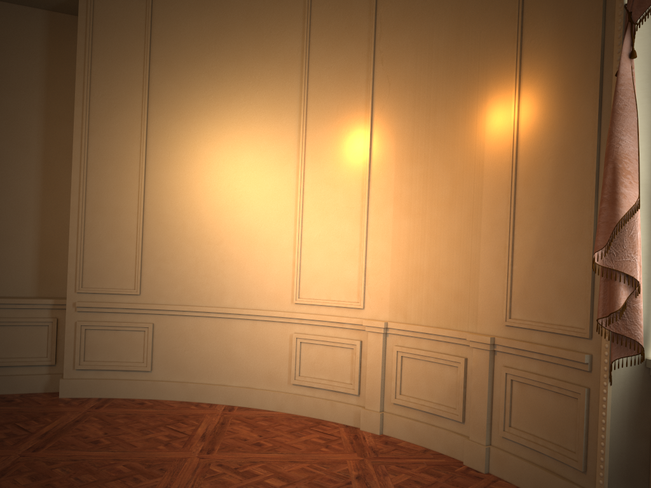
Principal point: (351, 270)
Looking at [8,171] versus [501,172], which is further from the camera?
[8,171]

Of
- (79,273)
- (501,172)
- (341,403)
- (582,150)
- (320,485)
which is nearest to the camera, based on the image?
(582,150)

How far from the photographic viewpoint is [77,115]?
521cm

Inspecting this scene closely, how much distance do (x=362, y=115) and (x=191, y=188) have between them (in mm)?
1773

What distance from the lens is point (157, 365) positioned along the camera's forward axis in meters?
5.28

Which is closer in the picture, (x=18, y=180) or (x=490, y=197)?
(x=490, y=197)

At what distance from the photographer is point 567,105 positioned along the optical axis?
3243mm

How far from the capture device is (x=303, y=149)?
195 inches

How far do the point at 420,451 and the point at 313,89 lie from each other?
3.14m

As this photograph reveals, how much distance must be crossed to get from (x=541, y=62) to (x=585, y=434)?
2.19 metres

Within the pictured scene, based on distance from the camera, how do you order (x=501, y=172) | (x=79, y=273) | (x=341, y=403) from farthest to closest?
(x=79, y=273) > (x=341, y=403) > (x=501, y=172)

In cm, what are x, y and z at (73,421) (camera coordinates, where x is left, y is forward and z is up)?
(219, 444, -119)

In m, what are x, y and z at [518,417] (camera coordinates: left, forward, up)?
(-1.04, 3.51, -0.92)

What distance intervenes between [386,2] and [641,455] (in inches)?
147

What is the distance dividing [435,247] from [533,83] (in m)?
1.30

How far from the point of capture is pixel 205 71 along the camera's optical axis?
5254mm

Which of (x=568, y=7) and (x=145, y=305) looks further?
(x=145, y=305)

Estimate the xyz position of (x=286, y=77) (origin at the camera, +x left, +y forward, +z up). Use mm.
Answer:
(583, 5050, 1722)

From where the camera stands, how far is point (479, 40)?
12.8ft

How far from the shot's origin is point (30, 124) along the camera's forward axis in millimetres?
5529

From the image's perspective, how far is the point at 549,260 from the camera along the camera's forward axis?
3.33m

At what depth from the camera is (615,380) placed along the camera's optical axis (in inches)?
115

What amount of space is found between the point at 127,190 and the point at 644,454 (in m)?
4.64
